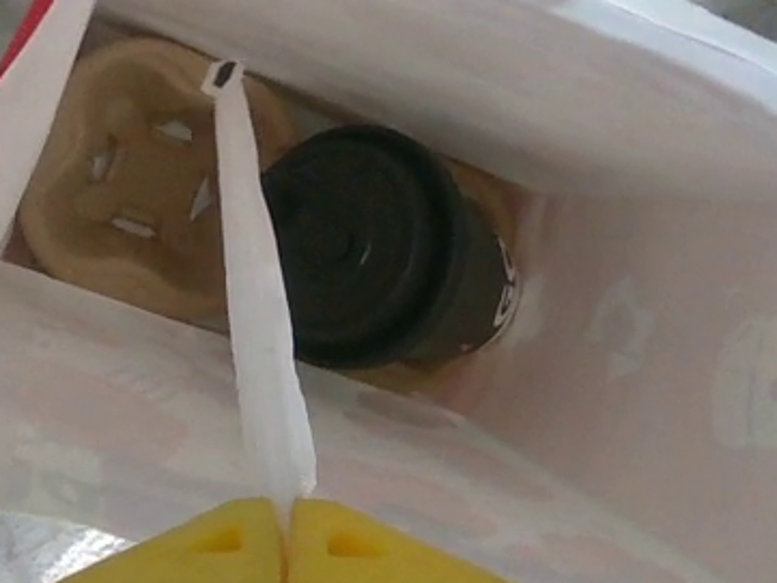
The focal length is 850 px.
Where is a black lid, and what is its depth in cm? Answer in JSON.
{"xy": [369, 211], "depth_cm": 29.0}
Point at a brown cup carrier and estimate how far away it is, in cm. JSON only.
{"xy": [119, 216], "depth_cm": 38.1}
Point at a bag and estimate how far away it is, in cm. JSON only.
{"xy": [694, 448], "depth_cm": 25.0}
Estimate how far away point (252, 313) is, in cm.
11.8
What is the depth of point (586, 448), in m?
0.295
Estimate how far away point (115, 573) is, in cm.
7.3
